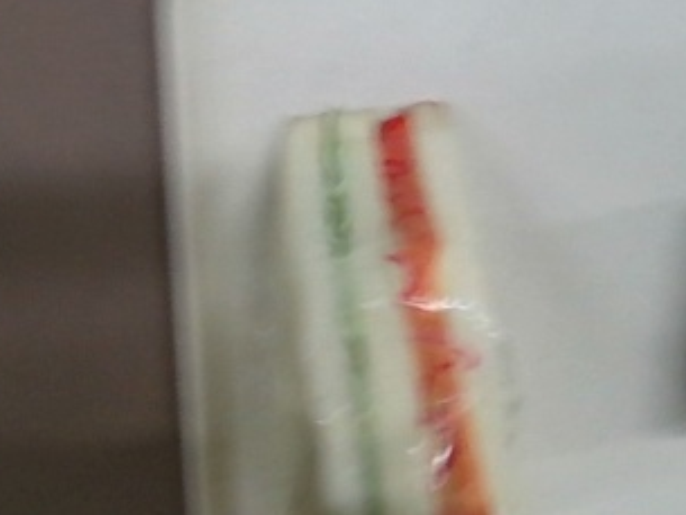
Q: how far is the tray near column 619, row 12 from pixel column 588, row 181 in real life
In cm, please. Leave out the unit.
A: 5.4
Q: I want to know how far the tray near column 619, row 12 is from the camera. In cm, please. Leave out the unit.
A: 27.5
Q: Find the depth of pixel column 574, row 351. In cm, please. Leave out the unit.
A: 29.2
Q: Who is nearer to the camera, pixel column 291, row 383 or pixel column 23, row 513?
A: pixel column 291, row 383
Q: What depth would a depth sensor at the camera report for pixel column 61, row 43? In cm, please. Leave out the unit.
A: 25.6
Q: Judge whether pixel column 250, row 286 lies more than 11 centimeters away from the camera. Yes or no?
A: Yes.
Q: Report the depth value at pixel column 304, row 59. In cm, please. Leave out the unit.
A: 26.6
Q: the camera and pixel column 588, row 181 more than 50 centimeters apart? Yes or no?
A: No.
